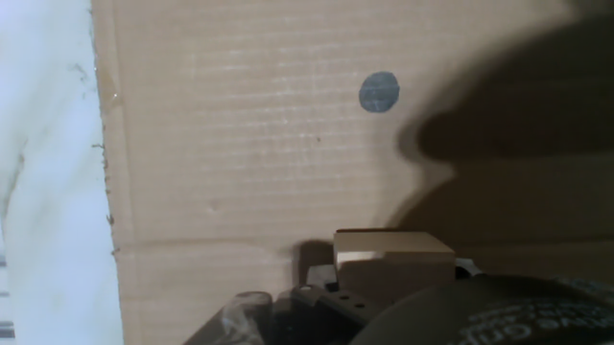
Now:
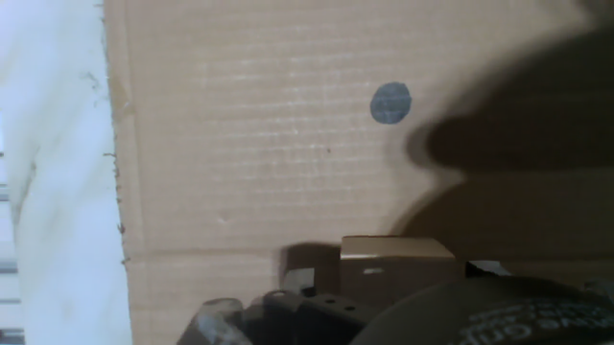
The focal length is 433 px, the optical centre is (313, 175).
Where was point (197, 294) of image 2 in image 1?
[187, 285]
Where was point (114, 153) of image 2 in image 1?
[103, 145]
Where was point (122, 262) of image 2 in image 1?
[111, 253]
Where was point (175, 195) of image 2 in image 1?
[164, 186]
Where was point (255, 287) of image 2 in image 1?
[246, 277]
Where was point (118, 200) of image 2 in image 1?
[107, 191]
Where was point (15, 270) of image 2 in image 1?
[4, 264]
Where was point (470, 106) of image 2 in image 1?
[456, 95]
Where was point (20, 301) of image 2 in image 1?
[9, 294]
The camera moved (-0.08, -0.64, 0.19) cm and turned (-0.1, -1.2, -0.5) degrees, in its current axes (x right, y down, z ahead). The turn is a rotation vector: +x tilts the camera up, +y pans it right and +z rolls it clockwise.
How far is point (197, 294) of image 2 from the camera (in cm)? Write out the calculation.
Match in image 1: (187, 285)
Lens distortion: small
With the camera's turn undone = (187, 285) rotated by (0.1, 1.2, 0.5) degrees = (196, 282)
Parallax in y = 282 - 294 = -12 px
Pixels from centre = 282 - 175 = 107 px
Depth = (focal length · move down - pixels from centre · move ahead) / parallax = (433 · (-0.64) - 107 · 0.19) / (-12) = (-277.12 - 20.33) / (-12) = -297.45 / (-12) = 24.8 cm
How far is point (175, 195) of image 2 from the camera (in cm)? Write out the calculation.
Match in image 1: (164, 186)
Lens distortion: small
With the camera's turn undone = (164, 186) rotated by (0.1, 1.2, 0.5) degrees = (174, 184)
Parallax in y = 184 - 195 = -11 px
Pixels from centre = 184 - 175 = 9 px
Depth = (focal length · move down - pixels from centre · move ahead) / parallax = (433 · (-0.64) - 9 · 0.19) / (-11) = (-277.12 - 1.71) / (-11) = -278.83 / (-11) = 25.3 cm
